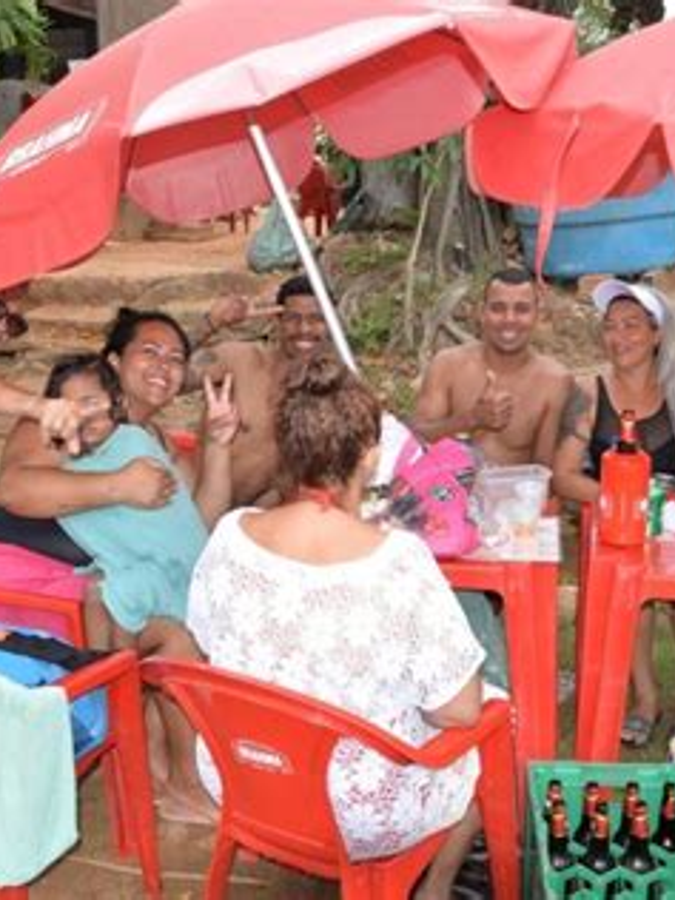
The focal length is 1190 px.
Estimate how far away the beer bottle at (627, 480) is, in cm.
287.9
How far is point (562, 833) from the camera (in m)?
2.426
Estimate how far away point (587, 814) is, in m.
2.479
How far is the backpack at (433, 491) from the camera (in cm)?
294.3
